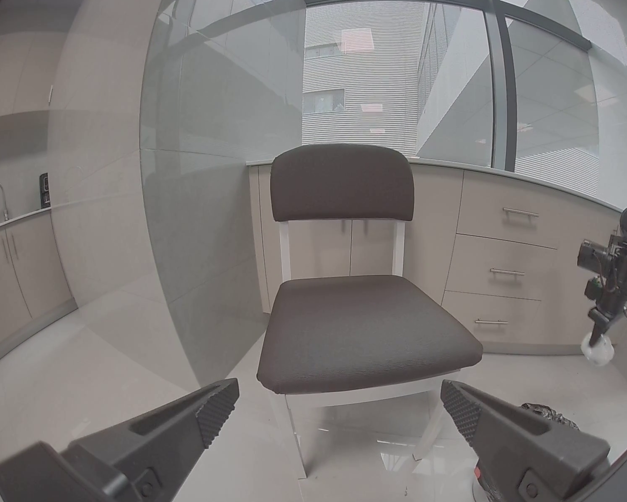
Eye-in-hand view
Distance of the point at (333, 408) relative to the point at (488, 247)?
a) 79.7 cm
b) 129.6 cm
c) 49.0 cm
d) 30.1 cm
a) 79.7 cm
What's the depth of the point at (248, 203) in this frame?
a) 174.9 cm
b) 702.8 cm
c) 350.6 cm
d) 87.2 cm
d) 87.2 cm
What distance separates the point at (163, 216) from the camera?
a) 28.5 cm
b) 50.5 cm
b) 50.5 cm
Judging from the image, how far is the point at (297, 471) from the point at (248, 203)?
a) 53.0 cm
b) 90.7 cm
c) 31.0 cm
b) 90.7 cm
Distance from camera to the point at (297, 471): does it exceed 66 cm?
a) Yes
b) No
b) No
How far are the point at (301, 225) and the point at (236, 103) from each other?
a) 177.7 cm
b) 52.4 cm
c) 78.7 cm
d) 118.3 cm
b) 52.4 cm
How far into the scene is the point at (488, 247), counting from the camera?
a) 34.3 cm
b) 117.4 cm
c) 63.5 cm
d) 18.6 cm
c) 63.5 cm
Is the distance from the camera to the point at (301, 225) smaller than the distance from the camera to the point at (333, 408)?
a) No
b) Yes
a) No
